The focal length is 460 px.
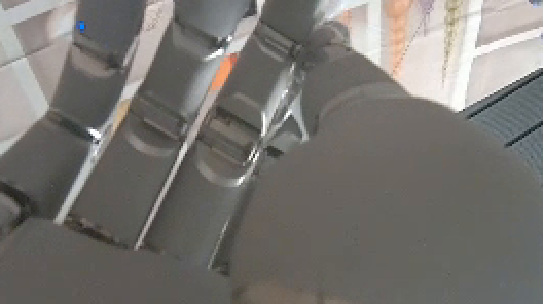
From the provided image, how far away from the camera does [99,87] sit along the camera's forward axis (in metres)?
0.10

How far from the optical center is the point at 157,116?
107mm

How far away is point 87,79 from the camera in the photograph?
0.340 ft

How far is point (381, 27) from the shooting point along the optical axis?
760 millimetres

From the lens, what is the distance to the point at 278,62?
0.12 metres

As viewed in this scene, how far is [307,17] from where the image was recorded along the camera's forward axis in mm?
121

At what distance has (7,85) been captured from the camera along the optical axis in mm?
525
